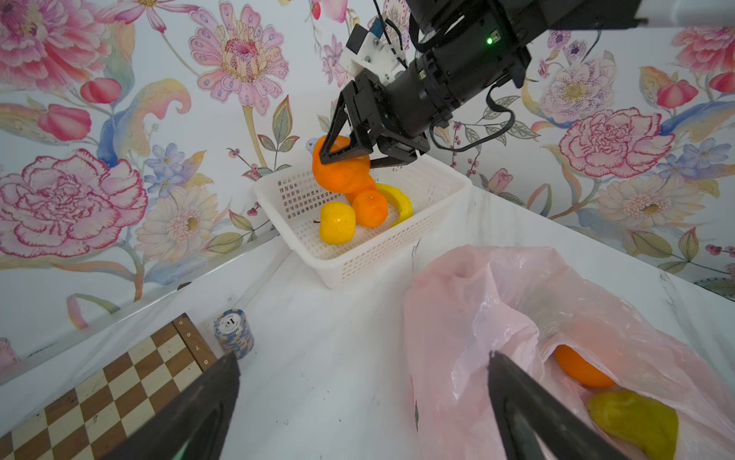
Input: how much do we shift the wrist sideways to center the fingers on the bag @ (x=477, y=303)
In m, please.
Output: Right 0.104 m.
Input: Relative to my gripper, is the chessboard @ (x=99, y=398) on the left or the right?
Output: Left.
Input: Work out whether, in its camera frame, the gripper shifts up or down to point straight at the chessboard.
Output: Down.
